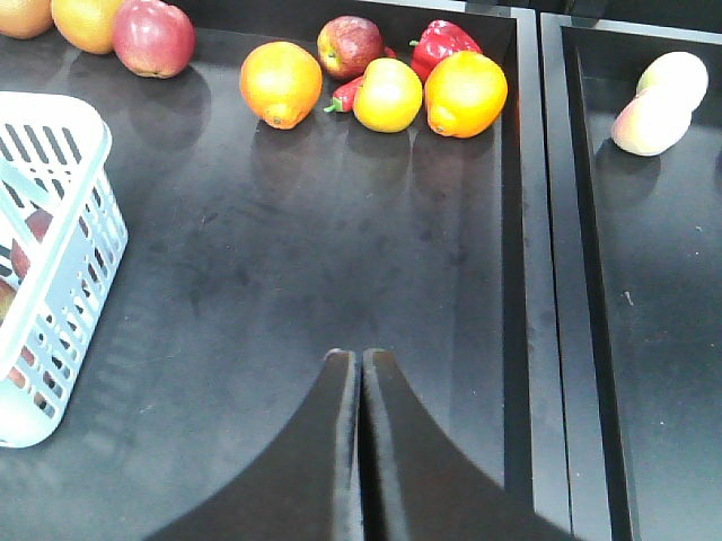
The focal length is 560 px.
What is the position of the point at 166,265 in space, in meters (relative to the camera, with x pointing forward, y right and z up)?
(0.555, -0.195, -0.012)

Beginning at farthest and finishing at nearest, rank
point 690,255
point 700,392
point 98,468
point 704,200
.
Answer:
1. point 704,200
2. point 690,255
3. point 700,392
4. point 98,468

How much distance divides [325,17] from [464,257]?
0.39 metres

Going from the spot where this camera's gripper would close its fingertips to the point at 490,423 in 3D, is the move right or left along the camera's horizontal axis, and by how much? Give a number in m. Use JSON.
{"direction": "right", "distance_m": 0.108}

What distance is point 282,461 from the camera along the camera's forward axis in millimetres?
75

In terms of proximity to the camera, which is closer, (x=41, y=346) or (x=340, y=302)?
(x=41, y=346)

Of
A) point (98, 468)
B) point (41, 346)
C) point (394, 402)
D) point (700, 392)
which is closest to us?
point (394, 402)

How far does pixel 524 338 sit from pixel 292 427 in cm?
40.2

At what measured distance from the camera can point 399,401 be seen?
0.307 ft

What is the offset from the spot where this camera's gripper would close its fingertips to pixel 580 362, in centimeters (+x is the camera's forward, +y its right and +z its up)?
(32.1, 17.0, -5.6)

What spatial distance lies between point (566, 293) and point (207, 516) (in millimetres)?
457

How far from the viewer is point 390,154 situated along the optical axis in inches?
25.79

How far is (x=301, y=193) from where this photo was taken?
0.62 m

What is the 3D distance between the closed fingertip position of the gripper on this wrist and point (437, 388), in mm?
387

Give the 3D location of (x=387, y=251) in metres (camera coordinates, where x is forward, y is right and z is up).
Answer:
(0.575, 0.025, 0.001)

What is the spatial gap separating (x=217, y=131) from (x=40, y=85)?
0.24 metres

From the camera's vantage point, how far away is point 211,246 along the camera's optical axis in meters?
0.57

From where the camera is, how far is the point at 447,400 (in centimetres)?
48.5

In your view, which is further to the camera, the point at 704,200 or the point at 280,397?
the point at 704,200

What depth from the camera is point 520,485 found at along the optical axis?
1.366 ft

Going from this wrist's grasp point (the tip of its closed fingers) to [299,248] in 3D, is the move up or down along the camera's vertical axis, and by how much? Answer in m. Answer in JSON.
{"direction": "up", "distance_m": 0.035}

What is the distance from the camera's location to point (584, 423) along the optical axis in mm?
413

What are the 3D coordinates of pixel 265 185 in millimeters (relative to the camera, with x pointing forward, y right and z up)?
(623, -108, 76)

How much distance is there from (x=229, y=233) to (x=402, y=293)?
0.19 m

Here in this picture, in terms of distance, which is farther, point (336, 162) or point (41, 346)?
point (336, 162)

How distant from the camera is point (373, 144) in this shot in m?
0.66
